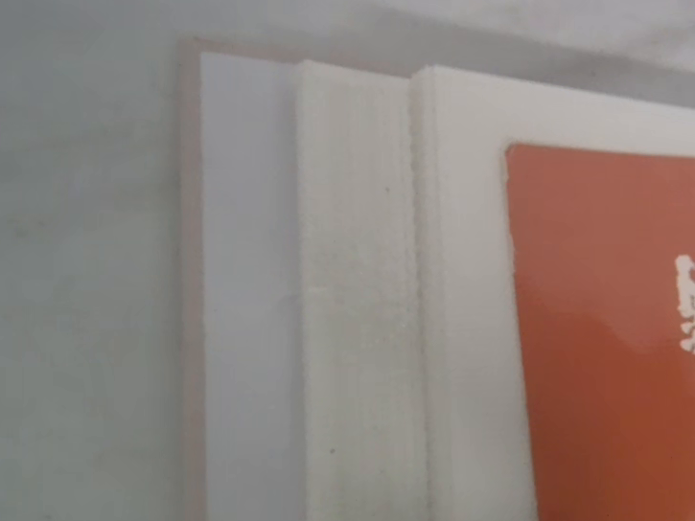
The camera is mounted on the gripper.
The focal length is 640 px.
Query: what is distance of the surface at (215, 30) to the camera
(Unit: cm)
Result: Approximately 12.7cm.
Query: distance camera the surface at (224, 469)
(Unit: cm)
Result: Approximately 11.3cm.
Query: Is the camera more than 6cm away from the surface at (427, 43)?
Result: Yes.
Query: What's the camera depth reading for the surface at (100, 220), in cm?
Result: Approximately 11.7cm.
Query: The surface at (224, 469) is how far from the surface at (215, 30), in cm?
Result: Approximately 7.1cm.
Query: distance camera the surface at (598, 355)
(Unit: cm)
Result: Approximately 11.2cm.
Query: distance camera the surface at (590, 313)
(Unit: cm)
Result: Approximately 11.3cm.
